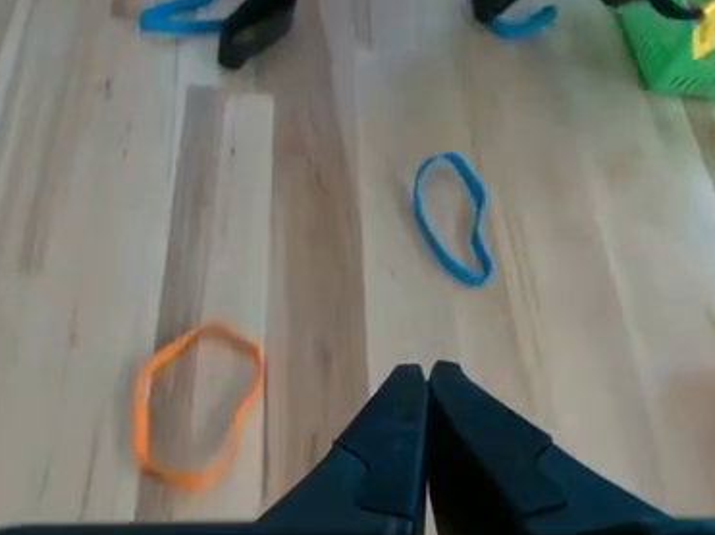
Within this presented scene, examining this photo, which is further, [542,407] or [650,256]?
[650,256]

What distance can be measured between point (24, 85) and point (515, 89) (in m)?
0.27

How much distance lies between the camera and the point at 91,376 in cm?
24.0

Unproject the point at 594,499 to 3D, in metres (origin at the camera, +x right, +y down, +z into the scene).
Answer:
(0.023, 0.023, 0.060)

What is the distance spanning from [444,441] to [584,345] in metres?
0.24

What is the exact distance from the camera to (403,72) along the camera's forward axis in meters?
0.36

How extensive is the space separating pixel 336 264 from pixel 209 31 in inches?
6.05

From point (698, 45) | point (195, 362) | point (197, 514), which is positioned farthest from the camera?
point (698, 45)

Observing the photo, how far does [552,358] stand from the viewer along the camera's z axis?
290 millimetres

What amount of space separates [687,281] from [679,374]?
5.8cm

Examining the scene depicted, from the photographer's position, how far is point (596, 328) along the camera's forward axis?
0.30 metres

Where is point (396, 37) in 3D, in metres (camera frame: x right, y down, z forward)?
(0.023, -0.137, 0.375)

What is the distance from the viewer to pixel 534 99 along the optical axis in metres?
0.38

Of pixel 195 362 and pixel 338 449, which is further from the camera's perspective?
pixel 195 362

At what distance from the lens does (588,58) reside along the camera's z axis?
1.336ft

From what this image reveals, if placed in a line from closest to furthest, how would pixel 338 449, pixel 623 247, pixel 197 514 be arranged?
pixel 338 449 < pixel 197 514 < pixel 623 247

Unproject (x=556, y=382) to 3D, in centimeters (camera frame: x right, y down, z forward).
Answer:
(9.2, 5.3, 28.5)

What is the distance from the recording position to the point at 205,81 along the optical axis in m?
0.33

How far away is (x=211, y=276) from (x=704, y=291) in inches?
10.14

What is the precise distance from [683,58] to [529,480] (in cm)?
38.8

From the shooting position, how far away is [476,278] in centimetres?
29.8

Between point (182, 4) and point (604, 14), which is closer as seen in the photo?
point (182, 4)

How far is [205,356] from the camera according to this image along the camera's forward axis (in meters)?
0.25
